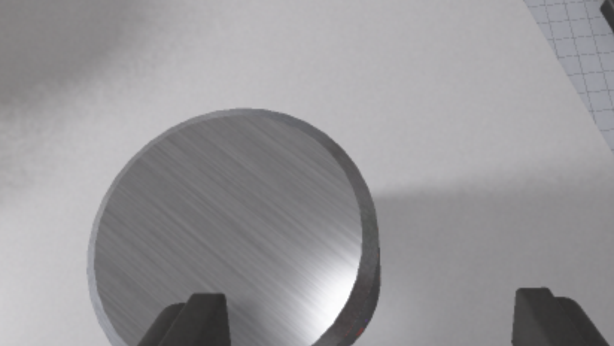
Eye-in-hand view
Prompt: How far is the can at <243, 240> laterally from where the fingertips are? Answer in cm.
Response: left by 3.1

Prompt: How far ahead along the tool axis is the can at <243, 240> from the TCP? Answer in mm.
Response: 19

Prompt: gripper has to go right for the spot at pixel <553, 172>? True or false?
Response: true

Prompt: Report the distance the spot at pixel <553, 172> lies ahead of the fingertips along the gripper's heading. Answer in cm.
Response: 13.6

